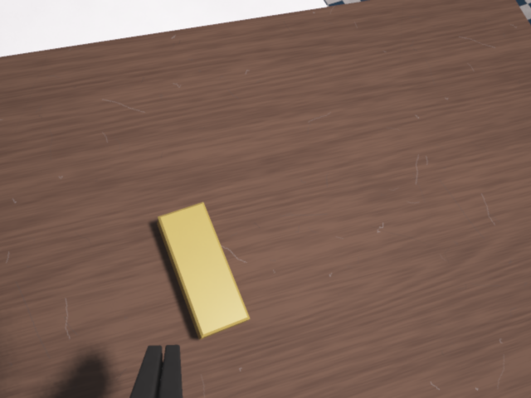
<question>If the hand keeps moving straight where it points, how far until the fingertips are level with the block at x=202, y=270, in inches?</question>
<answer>3.2 in</answer>
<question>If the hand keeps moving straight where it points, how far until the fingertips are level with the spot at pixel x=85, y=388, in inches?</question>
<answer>2.3 in</answer>
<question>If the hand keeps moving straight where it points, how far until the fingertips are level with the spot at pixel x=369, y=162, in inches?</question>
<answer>5.7 in</answer>
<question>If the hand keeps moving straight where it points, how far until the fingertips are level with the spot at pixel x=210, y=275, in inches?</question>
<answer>3.2 in</answer>
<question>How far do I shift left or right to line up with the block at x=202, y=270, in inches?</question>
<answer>right by 0.4 in</answer>
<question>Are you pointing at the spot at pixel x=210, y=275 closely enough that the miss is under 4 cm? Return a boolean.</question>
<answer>true</answer>
